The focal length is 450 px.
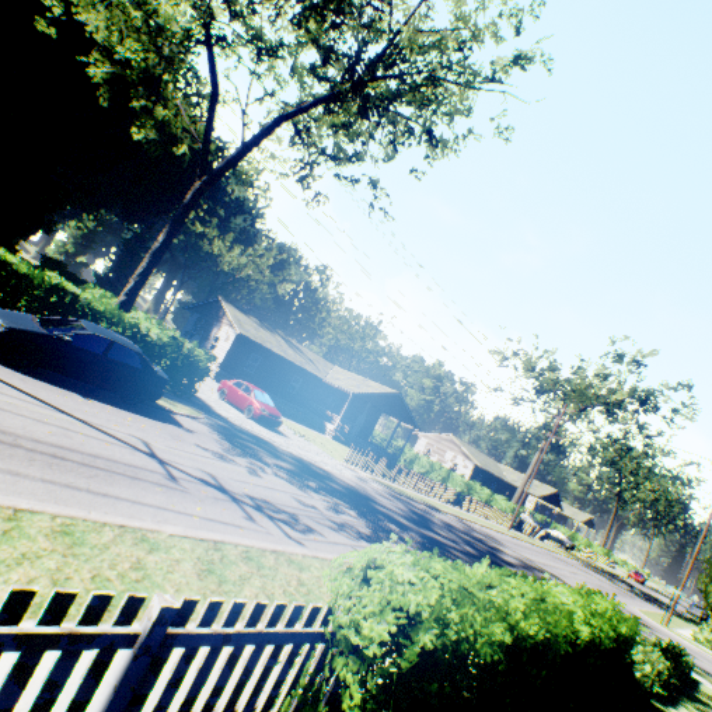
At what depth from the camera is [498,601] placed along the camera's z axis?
4966mm

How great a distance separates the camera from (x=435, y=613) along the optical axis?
3441mm

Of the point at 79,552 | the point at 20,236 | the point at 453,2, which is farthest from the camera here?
the point at 20,236

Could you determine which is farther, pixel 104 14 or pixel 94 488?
pixel 104 14

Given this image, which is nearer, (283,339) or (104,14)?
(104,14)

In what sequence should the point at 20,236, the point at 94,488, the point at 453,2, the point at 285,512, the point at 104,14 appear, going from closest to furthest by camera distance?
the point at 94,488 → the point at 285,512 → the point at 104,14 → the point at 453,2 → the point at 20,236

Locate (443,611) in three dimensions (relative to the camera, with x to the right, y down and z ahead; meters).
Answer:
(0.75, 2.18, 3.73)

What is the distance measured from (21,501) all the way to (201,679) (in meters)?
4.00

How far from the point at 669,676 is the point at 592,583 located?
21.5m

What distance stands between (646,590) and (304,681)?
236ft

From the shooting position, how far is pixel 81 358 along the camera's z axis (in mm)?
12206

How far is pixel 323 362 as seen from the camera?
1895 inches

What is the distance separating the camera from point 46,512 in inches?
211

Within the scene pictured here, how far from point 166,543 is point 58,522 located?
135cm

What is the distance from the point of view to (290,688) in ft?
11.9

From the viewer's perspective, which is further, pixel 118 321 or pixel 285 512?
pixel 118 321

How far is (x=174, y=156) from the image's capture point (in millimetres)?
50503

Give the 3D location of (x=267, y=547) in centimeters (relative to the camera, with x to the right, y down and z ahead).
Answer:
(-153, 332, 766)

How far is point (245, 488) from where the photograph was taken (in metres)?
10.9

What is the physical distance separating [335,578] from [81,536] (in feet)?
10.7

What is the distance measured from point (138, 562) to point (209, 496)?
151 inches

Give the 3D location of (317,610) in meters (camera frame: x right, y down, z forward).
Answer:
(-0.31, 2.09, 3.62)

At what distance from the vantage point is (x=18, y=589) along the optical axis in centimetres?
219
